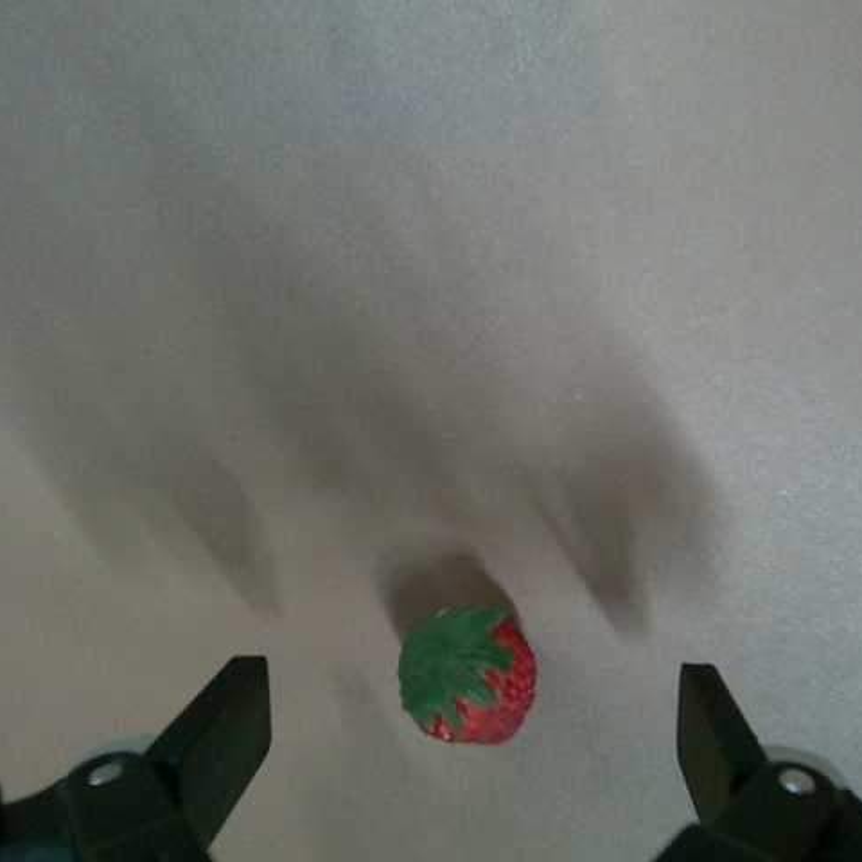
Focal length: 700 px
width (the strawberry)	0.03 m.
